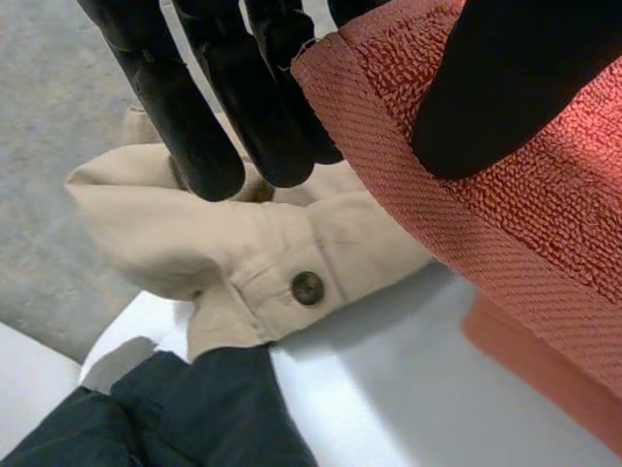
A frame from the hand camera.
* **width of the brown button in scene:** 18 mm.
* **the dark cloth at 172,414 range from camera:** 266 mm.
